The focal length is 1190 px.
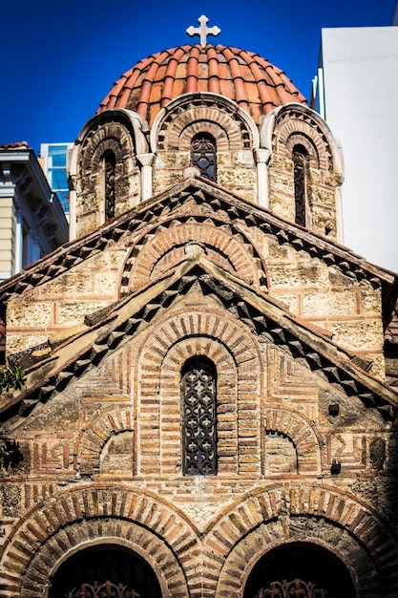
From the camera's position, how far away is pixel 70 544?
14.6m

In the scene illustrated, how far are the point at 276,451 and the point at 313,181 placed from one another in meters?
10.4

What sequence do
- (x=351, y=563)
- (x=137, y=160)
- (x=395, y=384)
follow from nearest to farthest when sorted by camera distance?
(x=351, y=563), (x=395, y=384), (x=137, y=160)

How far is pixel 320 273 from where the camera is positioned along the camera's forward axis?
20.6 metres

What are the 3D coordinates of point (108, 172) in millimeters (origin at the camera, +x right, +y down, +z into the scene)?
(-1855, -2588, 24250)

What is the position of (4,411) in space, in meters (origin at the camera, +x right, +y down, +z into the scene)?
(-2.42, 1.39, 14.70)

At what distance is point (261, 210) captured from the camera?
2094 centimetres

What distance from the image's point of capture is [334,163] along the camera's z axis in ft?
80.8

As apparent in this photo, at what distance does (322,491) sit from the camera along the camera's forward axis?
14.7m

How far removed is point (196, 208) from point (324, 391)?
7.13 metres

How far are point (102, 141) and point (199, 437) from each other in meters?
10.6

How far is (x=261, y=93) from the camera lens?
2447 centimetres

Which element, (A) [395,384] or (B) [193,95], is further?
(B) [193,95]

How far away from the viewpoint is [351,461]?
1472cm

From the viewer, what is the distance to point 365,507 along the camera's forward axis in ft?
47.7

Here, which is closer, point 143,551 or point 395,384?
point 143,551

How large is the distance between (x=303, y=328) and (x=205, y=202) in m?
6.58

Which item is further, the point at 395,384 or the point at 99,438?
the point at 395,384

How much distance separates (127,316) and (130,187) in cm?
878

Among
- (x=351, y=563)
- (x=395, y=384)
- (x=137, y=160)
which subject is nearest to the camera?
(x=351, y=563)

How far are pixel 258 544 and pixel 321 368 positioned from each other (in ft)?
7.65

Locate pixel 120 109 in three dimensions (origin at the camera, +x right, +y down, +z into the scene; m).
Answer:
(-1.58, -3.83, 23.95)

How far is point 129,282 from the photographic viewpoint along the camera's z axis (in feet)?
68.4
